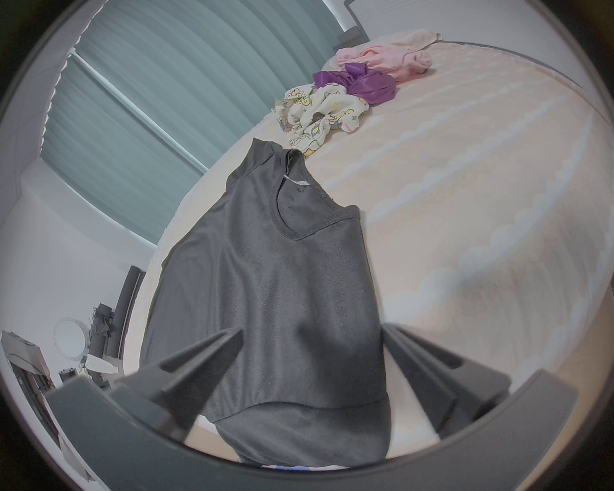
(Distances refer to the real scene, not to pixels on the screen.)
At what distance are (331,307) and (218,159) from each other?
5.928 feet

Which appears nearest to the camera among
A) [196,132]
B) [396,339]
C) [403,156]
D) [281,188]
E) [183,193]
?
[396,339]

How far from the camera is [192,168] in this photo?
1.393m

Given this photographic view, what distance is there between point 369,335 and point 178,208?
1535mm

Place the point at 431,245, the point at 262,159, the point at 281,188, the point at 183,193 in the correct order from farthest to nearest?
1. the point at 183,193
2. the point at 262,159
3. the point at 281,188
4. the point at 431,245

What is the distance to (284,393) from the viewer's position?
3.66 inches

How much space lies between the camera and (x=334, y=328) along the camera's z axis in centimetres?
10.2

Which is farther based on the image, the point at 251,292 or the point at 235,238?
the point at 235,238

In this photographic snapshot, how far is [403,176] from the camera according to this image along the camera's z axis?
13.6 cm

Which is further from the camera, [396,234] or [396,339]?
[396,234]

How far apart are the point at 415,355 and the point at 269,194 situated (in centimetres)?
25.8

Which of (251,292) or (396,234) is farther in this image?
(251,292)

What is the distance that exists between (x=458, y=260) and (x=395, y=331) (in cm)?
6.0

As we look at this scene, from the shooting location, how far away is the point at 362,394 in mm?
70

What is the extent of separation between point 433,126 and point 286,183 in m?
0.213

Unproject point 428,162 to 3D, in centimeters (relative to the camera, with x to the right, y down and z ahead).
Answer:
(11.7, -7.9, 12.6)

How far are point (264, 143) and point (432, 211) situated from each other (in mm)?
407

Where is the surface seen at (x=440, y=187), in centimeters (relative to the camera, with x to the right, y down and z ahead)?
(11.1, -4.8, 10.9)

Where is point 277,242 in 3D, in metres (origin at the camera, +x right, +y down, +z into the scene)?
(-0.032, -0.004, 0.184)

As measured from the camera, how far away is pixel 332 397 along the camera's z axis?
77 millimetres

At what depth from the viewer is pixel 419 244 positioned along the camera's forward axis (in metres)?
0.102

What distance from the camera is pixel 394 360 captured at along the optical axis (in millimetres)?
73

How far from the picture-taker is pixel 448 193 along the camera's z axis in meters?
0.103
